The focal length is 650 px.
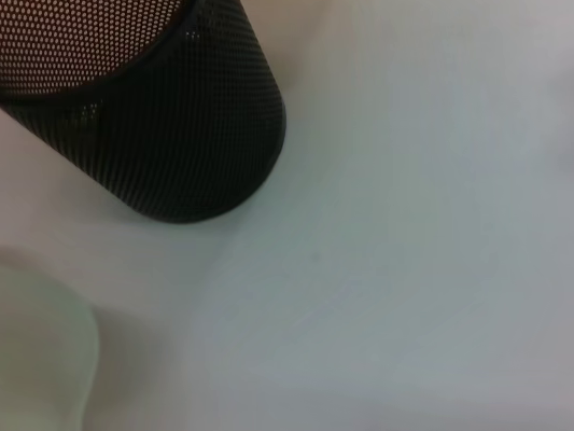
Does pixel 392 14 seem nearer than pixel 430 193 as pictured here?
No

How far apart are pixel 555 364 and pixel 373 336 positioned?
2.28 inches

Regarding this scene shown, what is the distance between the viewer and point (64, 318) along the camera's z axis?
0.209m

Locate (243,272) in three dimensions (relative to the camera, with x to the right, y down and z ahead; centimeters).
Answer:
(-1.6, 2.1, 24.6)

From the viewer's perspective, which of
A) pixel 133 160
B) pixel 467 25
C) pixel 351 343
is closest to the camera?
pixel 133 160

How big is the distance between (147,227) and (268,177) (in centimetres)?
5.3

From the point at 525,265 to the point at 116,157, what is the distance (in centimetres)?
13.9

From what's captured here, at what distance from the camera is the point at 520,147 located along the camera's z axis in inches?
9.38

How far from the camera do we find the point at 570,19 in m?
0.250

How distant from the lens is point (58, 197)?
0.903ft

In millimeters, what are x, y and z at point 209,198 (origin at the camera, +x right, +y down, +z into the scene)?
(-28, -6, 240)

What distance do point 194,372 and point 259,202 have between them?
2.67 inches

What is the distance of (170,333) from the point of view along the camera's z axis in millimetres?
245

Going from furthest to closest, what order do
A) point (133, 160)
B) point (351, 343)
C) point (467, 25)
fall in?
point (467, 25) > point (351, 343) > point (133, 160)

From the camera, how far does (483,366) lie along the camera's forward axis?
0.218 m

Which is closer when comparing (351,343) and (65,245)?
(351,343)

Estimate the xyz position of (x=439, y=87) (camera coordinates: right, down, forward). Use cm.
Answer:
(5.8, -4.9, 25.3)

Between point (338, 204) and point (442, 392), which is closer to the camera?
point (442, 392)

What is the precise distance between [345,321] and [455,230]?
51 millimetres

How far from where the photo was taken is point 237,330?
0.240 m

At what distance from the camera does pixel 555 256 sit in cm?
22.4

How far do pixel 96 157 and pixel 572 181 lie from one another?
0.159 meters

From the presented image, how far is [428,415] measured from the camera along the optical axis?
217 millimetres
